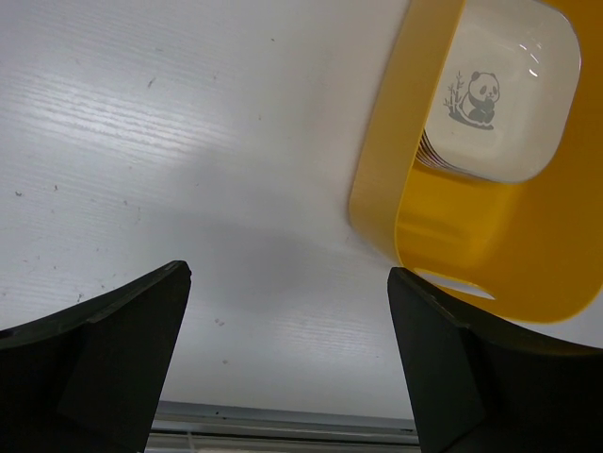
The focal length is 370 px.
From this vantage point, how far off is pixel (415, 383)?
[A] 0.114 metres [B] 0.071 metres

[A] 0.114 metres

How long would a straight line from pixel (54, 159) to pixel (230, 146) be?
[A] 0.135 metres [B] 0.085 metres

[A] 0.135 metres

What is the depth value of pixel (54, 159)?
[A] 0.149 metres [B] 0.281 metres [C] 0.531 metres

[B] 0.281 metres

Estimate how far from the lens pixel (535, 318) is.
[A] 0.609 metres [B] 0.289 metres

[B] 0.289 metres

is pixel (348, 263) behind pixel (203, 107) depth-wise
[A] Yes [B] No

[A] Yes

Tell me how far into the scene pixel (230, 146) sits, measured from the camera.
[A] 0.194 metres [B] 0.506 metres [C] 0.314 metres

[C] 0.314 metres

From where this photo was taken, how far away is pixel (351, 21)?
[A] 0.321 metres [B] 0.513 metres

[A] 0.321 metres

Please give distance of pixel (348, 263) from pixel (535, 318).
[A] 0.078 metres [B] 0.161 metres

[B] 0.161 metres

